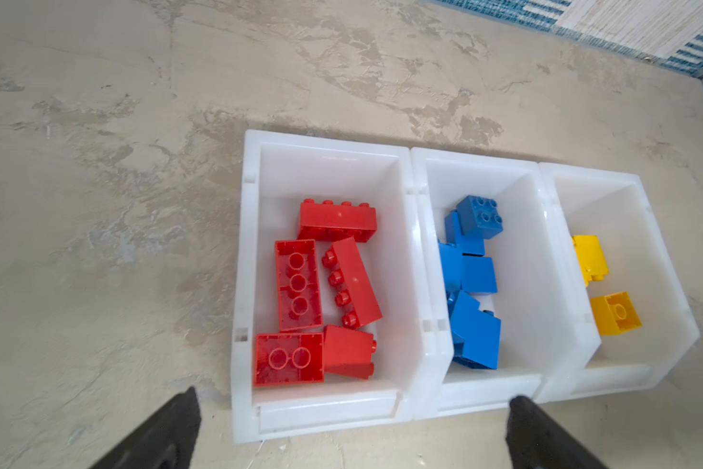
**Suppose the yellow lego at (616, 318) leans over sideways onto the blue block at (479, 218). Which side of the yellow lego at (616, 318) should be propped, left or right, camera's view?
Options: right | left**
left

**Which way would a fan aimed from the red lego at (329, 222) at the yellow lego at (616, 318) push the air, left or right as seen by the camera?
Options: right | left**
right

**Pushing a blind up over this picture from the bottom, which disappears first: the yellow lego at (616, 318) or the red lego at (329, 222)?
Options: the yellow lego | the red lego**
the yellow lego

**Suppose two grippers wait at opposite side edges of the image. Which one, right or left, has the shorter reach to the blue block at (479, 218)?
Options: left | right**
right

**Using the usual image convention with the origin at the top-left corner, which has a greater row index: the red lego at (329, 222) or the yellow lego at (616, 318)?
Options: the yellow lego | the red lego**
the yellow lego

